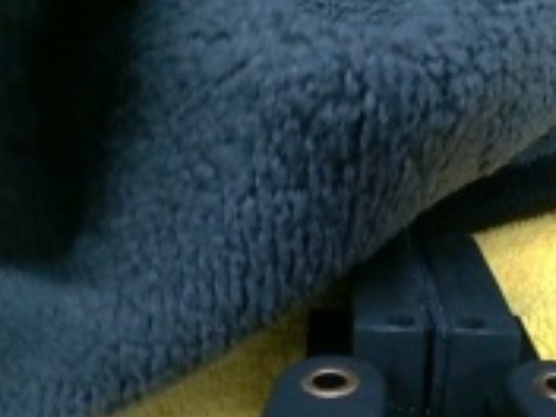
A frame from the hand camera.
> i need the depth for the grey cloth @ (156, 112)
[centimetres]
7.7 cm
> quick q: point (99, 175) under 4 cm from the cam?
no
> From the camera, how far is point (349, 86)? [centimetres]
7.2 cm
> What is the distance between the camera and point (548, 140)? [centimetres]
9.8 cm
> From the camera, how far is point (58, 71)? [centimetres]
7.5 cm
> Are the camera and point (491, 326) separated by more than 4 cm?
yes
> Point (244, 216) is how far from the camera? [centimetres]
7.6 cm
